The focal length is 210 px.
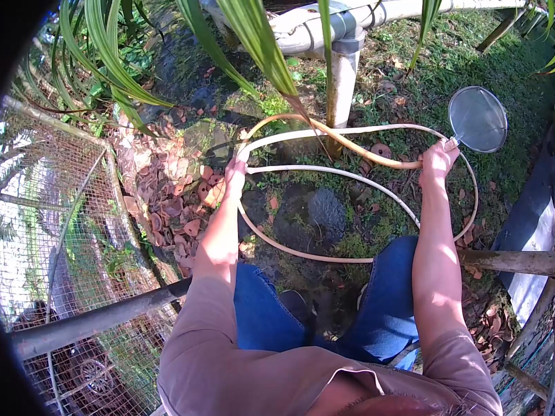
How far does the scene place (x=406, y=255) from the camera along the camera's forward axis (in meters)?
0.348

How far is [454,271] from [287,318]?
0.370 m

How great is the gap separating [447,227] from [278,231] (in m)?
0.566

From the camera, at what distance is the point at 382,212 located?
0.713 meters

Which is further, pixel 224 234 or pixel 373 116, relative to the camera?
pixel 373 116

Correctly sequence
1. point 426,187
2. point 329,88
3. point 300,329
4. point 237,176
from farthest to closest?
point 237,176
point 300,329
point 329,88
point 426,187

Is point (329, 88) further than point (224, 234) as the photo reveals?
No

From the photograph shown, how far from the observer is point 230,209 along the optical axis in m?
0.527

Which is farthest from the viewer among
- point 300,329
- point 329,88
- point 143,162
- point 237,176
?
point 143,162

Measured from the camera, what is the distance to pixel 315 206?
2.444ft

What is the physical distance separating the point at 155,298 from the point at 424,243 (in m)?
0.722

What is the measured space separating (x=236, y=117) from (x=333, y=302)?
2.757 feet

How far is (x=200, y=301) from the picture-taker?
27.1 cm

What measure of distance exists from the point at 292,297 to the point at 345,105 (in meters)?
0.645

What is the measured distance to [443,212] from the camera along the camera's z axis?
1.002ft

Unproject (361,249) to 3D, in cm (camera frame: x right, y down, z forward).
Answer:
(29.8, 14.7, 71.1)

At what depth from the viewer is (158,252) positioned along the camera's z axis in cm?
91.6

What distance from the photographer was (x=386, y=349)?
0.339 m

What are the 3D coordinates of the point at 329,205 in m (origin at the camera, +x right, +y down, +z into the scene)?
(0.182, -0.011, 0.741)

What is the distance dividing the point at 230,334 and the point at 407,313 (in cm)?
33.1

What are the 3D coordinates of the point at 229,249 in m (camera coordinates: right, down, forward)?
(-0.103, 0.085, 0.439)

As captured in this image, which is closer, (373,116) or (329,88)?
(329,88)

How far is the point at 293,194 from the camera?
2.523ft
